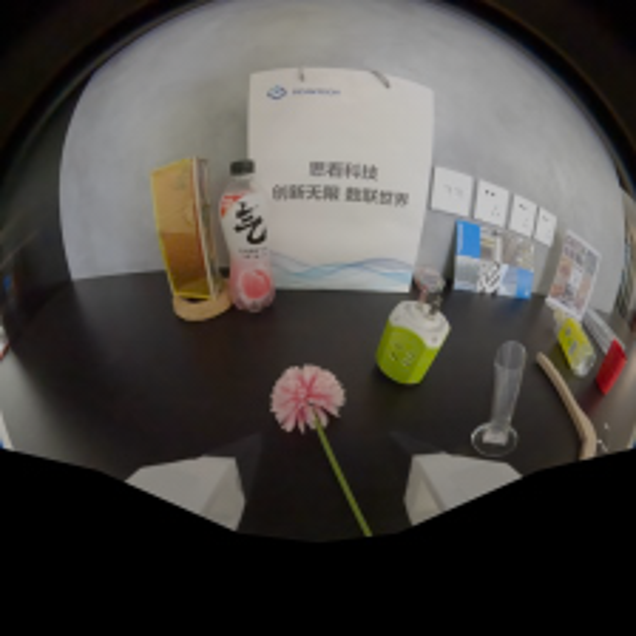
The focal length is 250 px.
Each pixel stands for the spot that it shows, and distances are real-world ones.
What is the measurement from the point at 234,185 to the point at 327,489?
32.1 centimetres

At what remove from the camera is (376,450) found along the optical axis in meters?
0.183

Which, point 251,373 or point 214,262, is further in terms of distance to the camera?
point 214,262

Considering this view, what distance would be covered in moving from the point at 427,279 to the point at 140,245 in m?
0.610

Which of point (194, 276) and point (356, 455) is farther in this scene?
point (194, 276)

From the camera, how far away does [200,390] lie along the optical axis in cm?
22.6

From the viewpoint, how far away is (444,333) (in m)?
0.203

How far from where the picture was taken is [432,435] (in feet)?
0.622

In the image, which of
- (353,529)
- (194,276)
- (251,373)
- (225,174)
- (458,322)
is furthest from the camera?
(225,174)

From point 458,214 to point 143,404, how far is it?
0.564 meters

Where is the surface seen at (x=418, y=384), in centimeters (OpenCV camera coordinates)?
(10.6, 6.9, 24.2)

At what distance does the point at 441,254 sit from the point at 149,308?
54.7cm

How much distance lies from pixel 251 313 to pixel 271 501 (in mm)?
250

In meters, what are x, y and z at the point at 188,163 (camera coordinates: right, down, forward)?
(-0.152, -0.184, 0.217)

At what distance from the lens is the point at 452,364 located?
0.264 metres

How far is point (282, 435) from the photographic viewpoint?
19.3 cm

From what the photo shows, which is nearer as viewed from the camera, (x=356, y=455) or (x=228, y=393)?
(x=356, y=455)

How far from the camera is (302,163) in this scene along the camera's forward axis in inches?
10.99

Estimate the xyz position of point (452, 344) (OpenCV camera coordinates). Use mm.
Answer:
(179, 34, 295)

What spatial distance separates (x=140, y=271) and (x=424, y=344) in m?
0.604

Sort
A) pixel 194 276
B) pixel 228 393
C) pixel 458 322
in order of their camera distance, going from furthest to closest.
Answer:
pixel 458 322
pixel 194 276
pixel 228 393

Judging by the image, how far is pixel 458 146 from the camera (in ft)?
1.016

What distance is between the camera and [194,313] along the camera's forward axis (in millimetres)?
321
